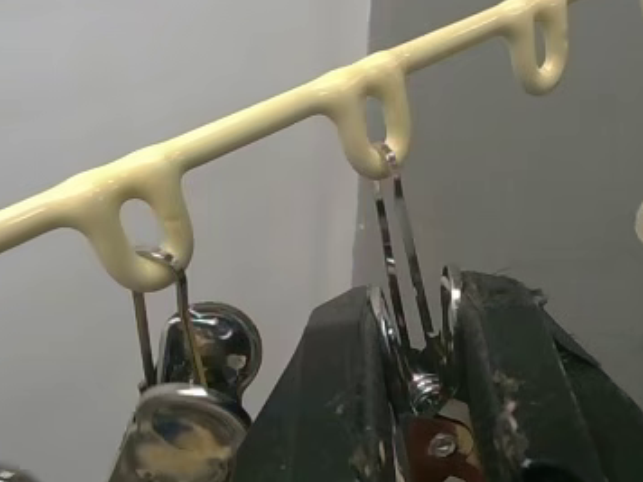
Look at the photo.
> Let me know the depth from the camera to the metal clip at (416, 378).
approximately 10.0cm
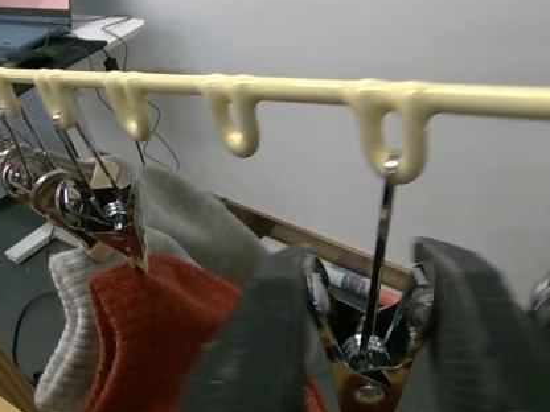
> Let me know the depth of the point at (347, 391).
approximately 10.2cm
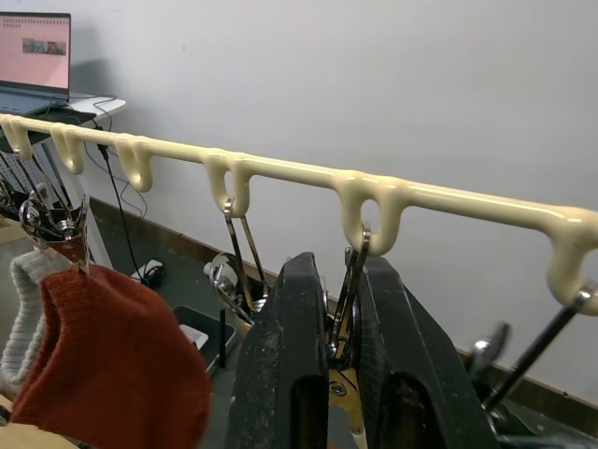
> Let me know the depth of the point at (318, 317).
approximately 6.9cm
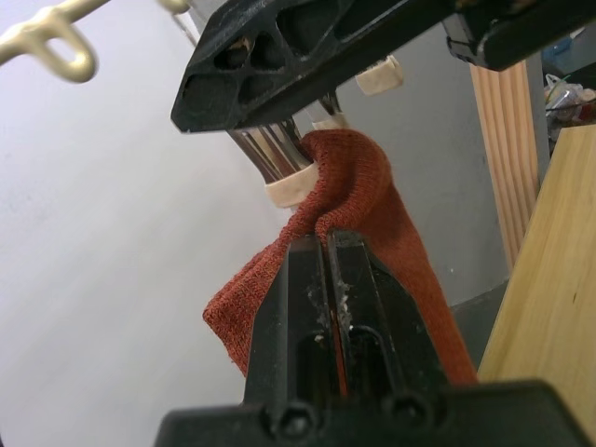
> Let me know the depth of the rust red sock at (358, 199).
approximately 11.3cm
